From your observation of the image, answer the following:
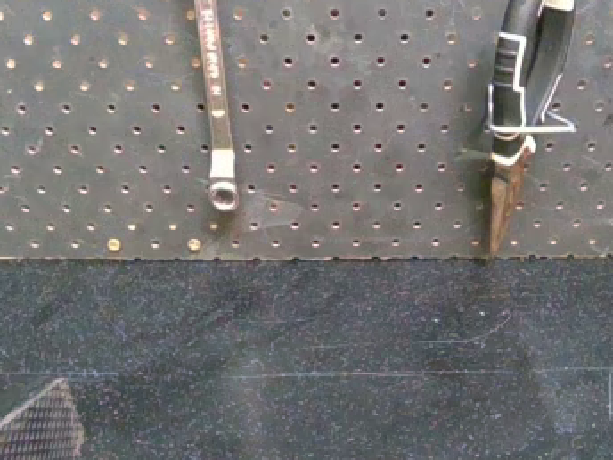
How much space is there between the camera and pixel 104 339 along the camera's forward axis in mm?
331

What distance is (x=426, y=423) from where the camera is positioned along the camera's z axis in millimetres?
275

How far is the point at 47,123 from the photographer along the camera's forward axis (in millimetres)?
345

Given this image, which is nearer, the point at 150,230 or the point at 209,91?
the point at 209,91

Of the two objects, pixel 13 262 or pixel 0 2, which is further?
pixel 13 262

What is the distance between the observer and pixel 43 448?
0.317 ft

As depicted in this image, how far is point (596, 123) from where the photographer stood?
0.33m

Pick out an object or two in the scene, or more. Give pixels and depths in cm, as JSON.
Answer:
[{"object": "wrench", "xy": [212, 52], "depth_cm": 31.2}]

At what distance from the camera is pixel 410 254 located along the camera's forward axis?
379 mm

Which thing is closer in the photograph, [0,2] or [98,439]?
[98,439]

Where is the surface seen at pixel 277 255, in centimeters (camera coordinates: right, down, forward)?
(-1.9, 1.6, 38.4)

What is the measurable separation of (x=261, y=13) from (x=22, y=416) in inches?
10.30

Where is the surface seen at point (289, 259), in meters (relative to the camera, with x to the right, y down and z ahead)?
(-0.010, 0.019, 0.385)

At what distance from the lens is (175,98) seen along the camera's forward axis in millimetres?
334

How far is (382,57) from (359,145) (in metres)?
0.05

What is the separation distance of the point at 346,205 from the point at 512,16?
0.15 meters

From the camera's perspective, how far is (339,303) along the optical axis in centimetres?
34.8

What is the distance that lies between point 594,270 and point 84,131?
0.33 metres
